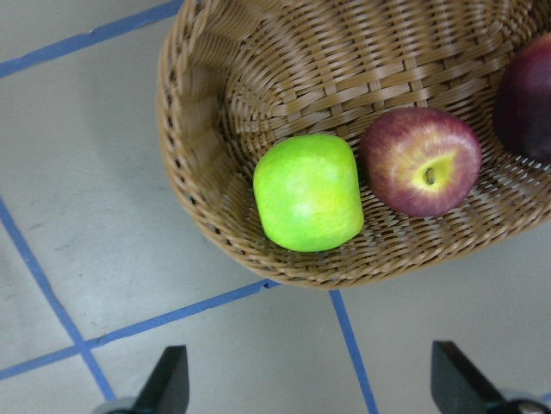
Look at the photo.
What distance is the spot at 492,206 from the camera at? In inches, please. A rough figure will do. Don't use digits.
Thirteen inches
I'm trying to figure out if the spot at 8,93 or the spot at 201,50 is closer to the camera. Which?
The spot at 201,50
What's the distance from my viewpoint to the spot at 112,47? In inches, please. A rough figure will do. Don't use digits.
Twelve inches
How far into the scene is the spot at 421,47, counting from the camera? In inches, please. A rough figure will do. Don't use digits.
Twelve inches
So how far away from us is the spot at 156,174 in this picture? In inches, please. A rough figure will do. Don't use digits.
Thirteen inches
Estimate the camera's range to the spot at 264,253. In inches, please. A rough figure will do. Don't use digits.
Eleven inches
The spot at 112,47 and the spot at 492,206: distance? In inches, please. A rough figure will do. Don't use digits.
Thirteen inches
